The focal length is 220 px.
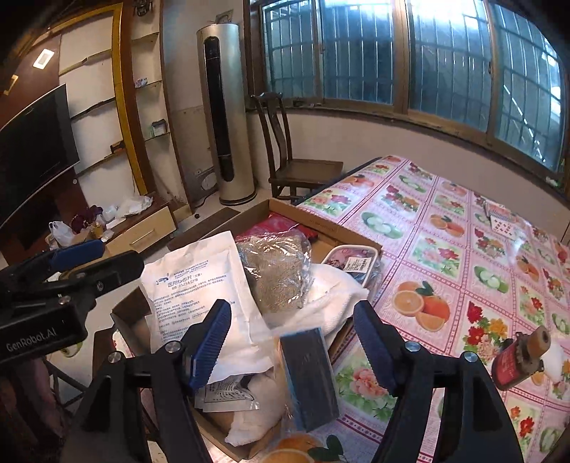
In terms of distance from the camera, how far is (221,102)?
1454 mm

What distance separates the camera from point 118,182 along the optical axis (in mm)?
1410

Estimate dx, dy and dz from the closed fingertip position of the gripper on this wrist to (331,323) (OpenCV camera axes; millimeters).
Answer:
(34, 31, 47)

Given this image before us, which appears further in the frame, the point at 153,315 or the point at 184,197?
the point at 184,197

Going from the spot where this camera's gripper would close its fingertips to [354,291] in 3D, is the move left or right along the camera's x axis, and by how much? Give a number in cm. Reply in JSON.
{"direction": "right", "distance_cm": 5.8}

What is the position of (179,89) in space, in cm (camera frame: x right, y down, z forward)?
(-96.9, -135.3, 136.4)

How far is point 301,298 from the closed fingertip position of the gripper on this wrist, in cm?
6.9

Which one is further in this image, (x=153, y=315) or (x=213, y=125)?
(x=213, y=125)

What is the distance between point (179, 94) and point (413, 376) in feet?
7.086

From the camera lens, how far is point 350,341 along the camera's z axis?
0.230 m

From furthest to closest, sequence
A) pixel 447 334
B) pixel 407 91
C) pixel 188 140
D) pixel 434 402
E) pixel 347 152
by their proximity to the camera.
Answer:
pixel 188 140 > pixel 347 152 > pixel 407 91 > pixel 447 334 > pixel 434 402

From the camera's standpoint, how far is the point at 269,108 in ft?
3.732

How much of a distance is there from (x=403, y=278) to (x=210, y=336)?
0.974 feet

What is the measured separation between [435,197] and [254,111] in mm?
1759

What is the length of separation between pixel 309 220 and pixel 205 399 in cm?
28.8

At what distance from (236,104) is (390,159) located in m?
1.505

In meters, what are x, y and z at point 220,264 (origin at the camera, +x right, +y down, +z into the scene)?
(-0.067, 0.019, 0.203)

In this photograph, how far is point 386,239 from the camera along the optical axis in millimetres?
365

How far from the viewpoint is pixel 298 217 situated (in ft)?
1.171

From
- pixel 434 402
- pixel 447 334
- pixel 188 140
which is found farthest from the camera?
pixel 188 140

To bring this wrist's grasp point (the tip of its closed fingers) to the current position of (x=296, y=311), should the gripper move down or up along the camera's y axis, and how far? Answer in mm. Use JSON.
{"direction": "down", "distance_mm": 22}

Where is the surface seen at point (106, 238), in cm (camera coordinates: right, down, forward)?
(-134.2, -4.3, 118.0)

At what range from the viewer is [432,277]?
0.293m

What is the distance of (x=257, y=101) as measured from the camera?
0.998 metres

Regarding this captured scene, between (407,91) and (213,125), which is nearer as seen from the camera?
(407,91)

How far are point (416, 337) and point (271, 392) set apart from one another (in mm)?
184

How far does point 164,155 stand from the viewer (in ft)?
5.302
